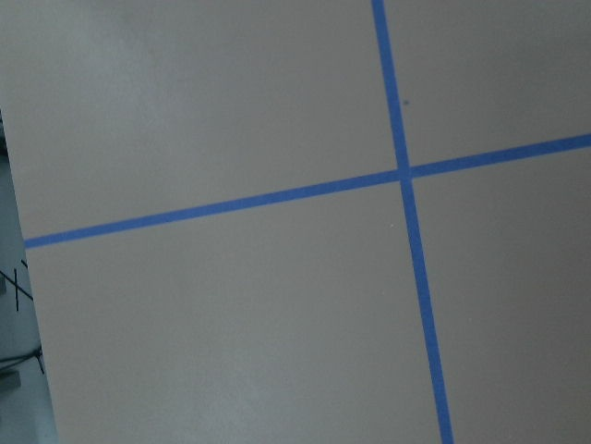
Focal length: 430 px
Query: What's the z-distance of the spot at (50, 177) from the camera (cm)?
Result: roughly 46 cm
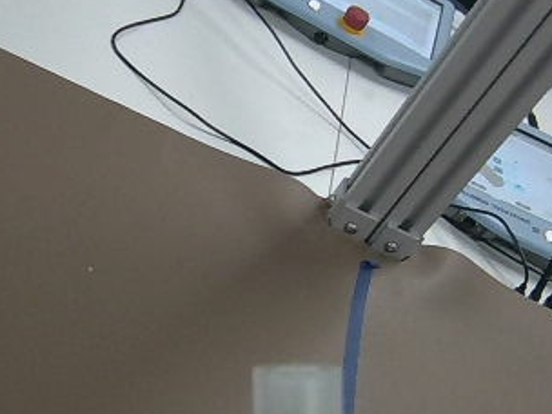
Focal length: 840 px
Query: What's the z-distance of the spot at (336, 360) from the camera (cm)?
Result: roughly 52 cm
